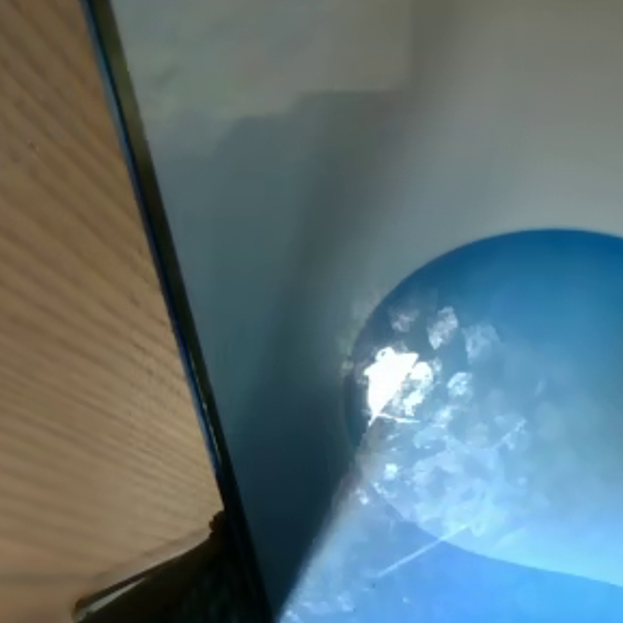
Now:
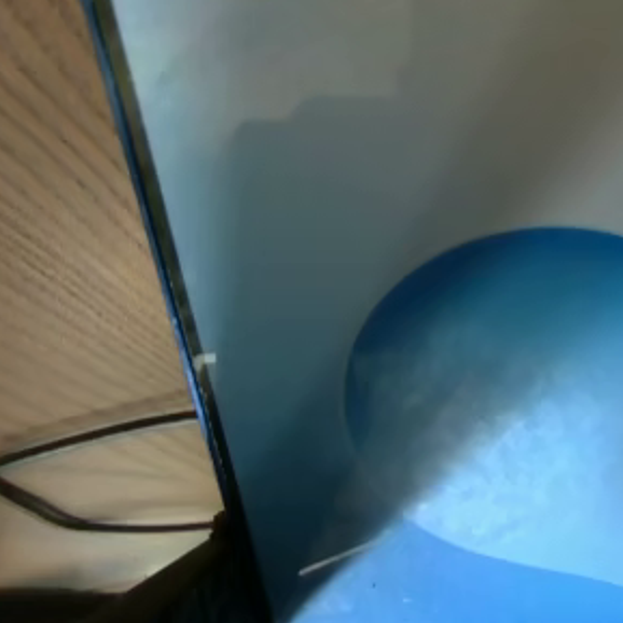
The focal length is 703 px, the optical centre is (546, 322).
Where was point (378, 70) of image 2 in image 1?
moved
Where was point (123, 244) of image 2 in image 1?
[183, 406]
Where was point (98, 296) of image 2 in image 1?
[165, 449]
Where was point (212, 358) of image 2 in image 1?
moved
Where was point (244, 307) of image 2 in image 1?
moved
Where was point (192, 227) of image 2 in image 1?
moved
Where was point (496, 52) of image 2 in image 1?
moved
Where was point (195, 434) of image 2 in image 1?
hidden
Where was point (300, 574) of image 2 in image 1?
moved
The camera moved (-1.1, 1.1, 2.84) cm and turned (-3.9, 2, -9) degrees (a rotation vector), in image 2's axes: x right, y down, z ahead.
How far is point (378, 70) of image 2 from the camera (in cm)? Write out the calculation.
Match in image 1: it moved, so can't triangulate
Depth by eye ~ 6.1 cm
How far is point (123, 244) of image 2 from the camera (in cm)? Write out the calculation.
Match in image 1: (183, 406)
Lens distortion: small
Corrected for the turn = (183, 406) rotated by (3.9, -2, 9) degrees = (147, 299)
Parallax in y = 299 - 244 = 55 px
Pixels from centre = 299 - 322 = -23 px
Depth = (focal length * move down - pixels from centre * move ahead) / parallax = (703 * 1.1 - (-23) * 2.84) / 55 = (773.3 - (-65.32)) / 55 = 838.62 / 55 = 15.2 cm
